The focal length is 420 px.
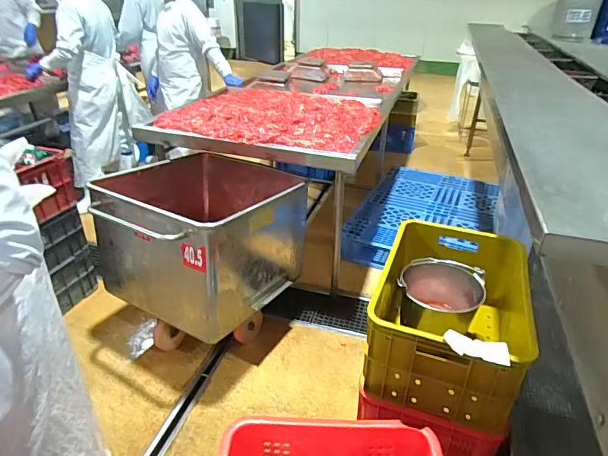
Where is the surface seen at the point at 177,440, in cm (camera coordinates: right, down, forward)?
(-43.3, 72.8, 145.8)

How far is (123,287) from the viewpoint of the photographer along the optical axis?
1.671 m

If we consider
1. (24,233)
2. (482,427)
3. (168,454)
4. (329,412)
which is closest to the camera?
(24,233)

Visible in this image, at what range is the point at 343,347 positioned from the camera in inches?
71.47

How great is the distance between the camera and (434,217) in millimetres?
2578

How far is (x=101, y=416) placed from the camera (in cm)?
148.7

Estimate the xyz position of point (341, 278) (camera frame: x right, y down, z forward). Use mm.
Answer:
(210, 281, 2330)

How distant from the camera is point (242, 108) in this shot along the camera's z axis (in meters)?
1.907

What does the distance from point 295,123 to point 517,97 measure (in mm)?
905

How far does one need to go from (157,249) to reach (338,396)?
2.857ft

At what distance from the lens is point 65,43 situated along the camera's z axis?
2.108m

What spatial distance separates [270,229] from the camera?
166.6 centimetres

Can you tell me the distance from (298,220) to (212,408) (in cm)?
81.5

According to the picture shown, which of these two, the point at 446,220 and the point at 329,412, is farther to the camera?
the point at 446,220

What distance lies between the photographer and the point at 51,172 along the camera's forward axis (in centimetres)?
167.6

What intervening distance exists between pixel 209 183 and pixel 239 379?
2.881 ft

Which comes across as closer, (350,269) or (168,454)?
(168,454)

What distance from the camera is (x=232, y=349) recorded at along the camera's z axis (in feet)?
5.823

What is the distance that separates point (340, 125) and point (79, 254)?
1.285 m

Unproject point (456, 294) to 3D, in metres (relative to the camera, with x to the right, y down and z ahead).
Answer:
(0.427, 0.186, 1.174)

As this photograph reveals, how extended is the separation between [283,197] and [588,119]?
1058mm

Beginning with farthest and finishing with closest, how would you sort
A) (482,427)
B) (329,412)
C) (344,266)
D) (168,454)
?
(344,266), (329,412), (168,454), (482,427)

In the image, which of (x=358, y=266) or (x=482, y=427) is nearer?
(x=482, y=427)
